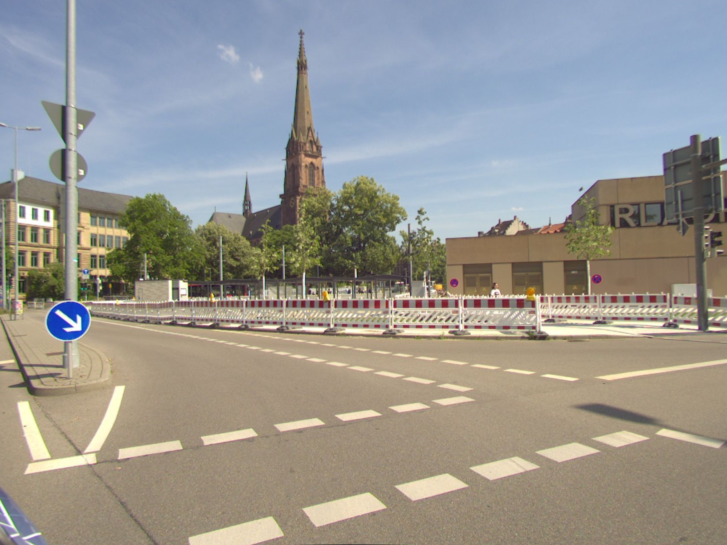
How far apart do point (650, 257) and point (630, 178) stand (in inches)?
183

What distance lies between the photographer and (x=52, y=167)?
7803mm

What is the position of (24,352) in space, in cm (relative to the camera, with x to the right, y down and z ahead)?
(-775, 177, 1022)

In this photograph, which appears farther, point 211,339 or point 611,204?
point 611,204

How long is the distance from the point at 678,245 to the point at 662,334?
53.8ft

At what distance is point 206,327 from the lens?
19.3 m

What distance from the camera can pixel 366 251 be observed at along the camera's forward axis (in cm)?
7421

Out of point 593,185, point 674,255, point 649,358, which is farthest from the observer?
point 593,185

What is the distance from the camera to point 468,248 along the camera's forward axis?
95.9 feet

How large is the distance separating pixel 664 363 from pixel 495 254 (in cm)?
2126

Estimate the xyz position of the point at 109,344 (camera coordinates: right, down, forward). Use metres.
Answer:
(-6.93, 1.91, 12.25)

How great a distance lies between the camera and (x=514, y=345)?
10643mm

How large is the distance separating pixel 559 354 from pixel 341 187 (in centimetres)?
6904

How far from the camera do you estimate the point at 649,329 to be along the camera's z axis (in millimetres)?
14296

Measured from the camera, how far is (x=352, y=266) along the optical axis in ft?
243

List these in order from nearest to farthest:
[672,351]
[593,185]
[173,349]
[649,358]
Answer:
[649,358] < [672,351] < [173,349] < [593,185]

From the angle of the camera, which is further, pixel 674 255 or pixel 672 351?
pixel 674 255

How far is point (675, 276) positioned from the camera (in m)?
26.2

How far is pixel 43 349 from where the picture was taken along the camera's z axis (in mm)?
10609

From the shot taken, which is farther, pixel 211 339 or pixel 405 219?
pixel 405 219

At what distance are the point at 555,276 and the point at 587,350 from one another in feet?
64.4

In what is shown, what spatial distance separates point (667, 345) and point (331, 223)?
68.9m

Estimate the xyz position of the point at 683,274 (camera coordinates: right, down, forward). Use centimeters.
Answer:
(1819, 13, 2613)
